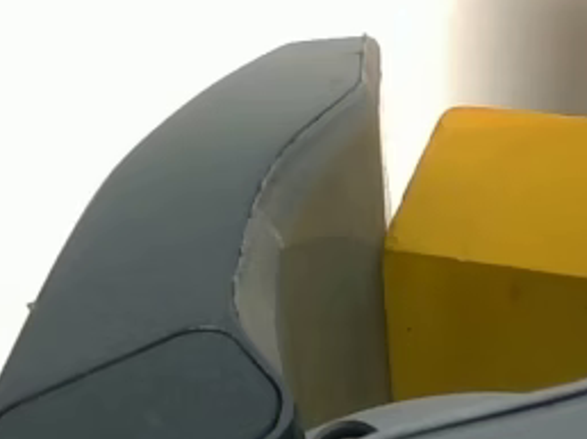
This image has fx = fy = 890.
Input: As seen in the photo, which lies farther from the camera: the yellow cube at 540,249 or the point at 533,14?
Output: The point at 533,14.
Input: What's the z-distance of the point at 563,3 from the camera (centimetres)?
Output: 19.1 centimetres.
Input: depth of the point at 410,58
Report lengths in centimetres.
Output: 21.4 centimetres.
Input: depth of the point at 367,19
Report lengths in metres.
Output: 0.211 metres.
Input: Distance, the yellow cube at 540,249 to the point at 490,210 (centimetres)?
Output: 1.0 centimetres.
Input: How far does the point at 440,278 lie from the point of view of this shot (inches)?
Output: 4.7 inches.
